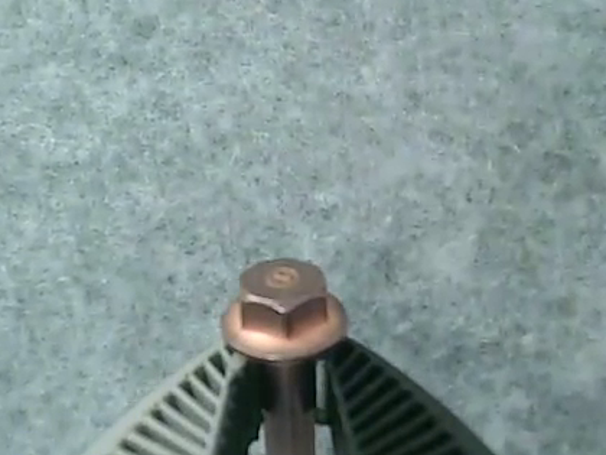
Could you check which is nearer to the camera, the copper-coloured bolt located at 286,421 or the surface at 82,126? The copper-coloured bolt located at 286,421.
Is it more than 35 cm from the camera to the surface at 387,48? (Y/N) N.
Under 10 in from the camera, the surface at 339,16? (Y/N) Y.
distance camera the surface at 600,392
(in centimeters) 16.5 cm.
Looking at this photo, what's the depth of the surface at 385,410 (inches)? 3.8 in.
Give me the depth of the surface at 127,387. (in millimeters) 165 mm.
